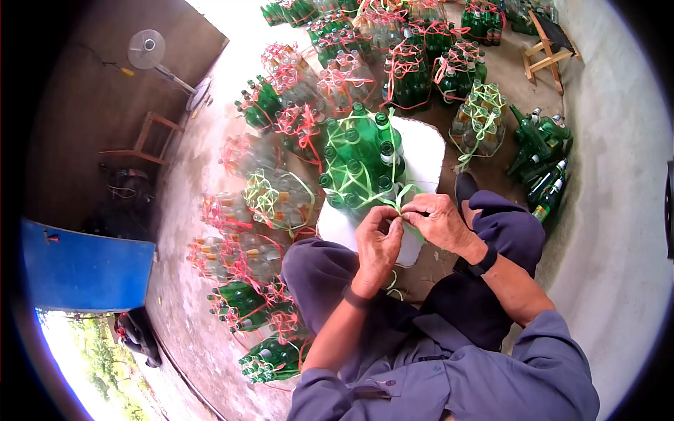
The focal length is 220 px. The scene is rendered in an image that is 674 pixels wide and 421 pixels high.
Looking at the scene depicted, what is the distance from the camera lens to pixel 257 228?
40.37 inches

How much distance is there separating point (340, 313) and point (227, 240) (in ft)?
2.145

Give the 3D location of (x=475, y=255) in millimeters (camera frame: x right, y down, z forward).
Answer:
(196, 71, 298)

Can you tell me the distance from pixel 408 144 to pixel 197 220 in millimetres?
1413

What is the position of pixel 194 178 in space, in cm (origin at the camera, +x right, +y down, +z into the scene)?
(-122.1, -25.5, 134.2)

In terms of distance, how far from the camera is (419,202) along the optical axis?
0.339 m

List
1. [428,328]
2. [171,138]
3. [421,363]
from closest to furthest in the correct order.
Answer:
[421,363] < [428,328] < [171,138]

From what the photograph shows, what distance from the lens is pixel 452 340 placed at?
0.361 metres

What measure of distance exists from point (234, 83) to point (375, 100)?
130.2cm

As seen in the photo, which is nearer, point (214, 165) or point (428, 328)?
point (428, 328)

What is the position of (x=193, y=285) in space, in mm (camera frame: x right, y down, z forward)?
(-1110, 526, 1148)

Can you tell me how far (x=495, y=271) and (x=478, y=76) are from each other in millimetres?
804

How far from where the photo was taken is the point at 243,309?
0.790 m

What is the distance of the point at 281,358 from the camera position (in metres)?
0.705

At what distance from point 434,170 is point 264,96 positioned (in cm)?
94.2

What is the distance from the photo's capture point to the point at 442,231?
0.309 meters

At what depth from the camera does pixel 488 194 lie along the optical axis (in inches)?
18.60

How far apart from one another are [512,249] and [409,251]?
31.7 centimetres

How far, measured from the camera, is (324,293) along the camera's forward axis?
387mm

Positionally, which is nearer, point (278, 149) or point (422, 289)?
point (422, 289)

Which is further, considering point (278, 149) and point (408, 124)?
point (278, 149)

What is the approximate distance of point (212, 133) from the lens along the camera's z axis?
1.332 meters

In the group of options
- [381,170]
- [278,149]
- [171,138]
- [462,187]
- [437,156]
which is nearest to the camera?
[381,170]
